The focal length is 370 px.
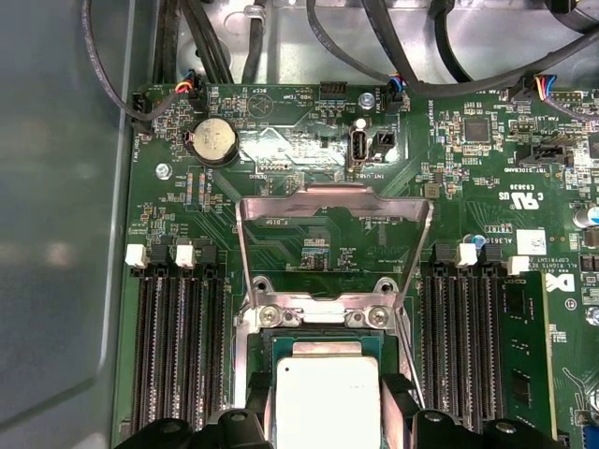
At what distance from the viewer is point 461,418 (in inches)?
6.05

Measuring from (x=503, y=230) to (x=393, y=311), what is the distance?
6.3cm

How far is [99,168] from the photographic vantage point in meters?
0.152

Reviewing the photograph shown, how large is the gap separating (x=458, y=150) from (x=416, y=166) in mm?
21

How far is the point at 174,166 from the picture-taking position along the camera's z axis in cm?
17.2

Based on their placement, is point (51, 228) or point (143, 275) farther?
point (143, 275)

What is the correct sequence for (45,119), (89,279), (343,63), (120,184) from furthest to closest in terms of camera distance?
1. (343,63)
2. (120,184)
3. (89,279)
4. (45,119)

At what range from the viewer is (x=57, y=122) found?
0.126 meters

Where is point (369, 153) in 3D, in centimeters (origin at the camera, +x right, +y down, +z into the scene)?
(3.3, -3.5, 17.2)

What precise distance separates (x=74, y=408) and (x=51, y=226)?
6.8 cm

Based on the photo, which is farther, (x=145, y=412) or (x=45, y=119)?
(x=145, y=412)

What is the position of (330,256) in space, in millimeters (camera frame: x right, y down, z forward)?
(15, 12, 166)

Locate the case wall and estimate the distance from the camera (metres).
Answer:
[65,215], 0.131 metres

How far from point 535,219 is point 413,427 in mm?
116

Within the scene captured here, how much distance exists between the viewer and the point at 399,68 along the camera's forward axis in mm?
149

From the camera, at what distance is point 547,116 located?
17.4 cm

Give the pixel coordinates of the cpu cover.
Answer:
(332, 198)

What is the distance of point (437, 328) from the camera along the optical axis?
159mm

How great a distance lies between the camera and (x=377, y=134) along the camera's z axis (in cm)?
16.0
